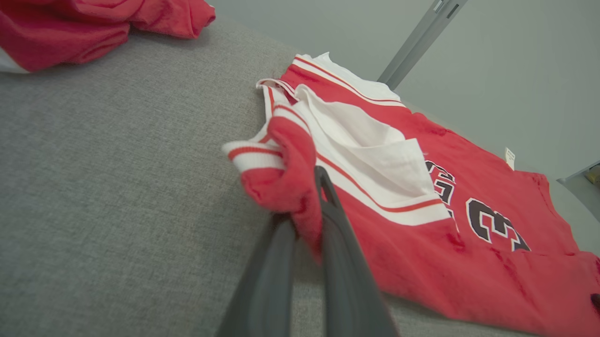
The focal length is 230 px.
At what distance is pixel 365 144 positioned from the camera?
0.661ft

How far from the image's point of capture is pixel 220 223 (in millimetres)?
126

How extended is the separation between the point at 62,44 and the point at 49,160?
73 mm

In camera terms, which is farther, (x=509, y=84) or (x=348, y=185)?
(x=509, y=84)

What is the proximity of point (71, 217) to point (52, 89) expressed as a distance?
9.0 cm

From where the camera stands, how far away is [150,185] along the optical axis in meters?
0.122

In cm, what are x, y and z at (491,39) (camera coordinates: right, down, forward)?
(42.7, -27.1, 48.8)

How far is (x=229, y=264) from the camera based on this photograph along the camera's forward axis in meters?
0.116

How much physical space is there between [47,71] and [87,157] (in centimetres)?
7.6

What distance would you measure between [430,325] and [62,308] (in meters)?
0.187

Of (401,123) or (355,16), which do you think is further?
(355,16)

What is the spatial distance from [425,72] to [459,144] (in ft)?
1.164

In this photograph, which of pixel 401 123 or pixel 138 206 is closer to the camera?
pixel 138 206

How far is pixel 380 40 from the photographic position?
0.567 meters

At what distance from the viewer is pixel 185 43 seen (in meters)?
0.212

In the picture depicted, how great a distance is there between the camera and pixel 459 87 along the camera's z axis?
580 millimetres

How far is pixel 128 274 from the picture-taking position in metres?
0.098

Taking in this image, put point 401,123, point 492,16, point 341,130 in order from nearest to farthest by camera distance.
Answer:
point 341,130
point 401,123
point 492,16

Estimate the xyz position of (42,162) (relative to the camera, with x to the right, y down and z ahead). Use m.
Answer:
(-0.129, 0.000, 0.109)

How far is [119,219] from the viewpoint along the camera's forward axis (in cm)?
10.8

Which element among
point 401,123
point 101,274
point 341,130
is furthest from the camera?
point 401,123

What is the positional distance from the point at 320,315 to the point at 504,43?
0.676 m

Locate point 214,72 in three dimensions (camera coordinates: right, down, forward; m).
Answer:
(-0.074, -0.079, 0.200)
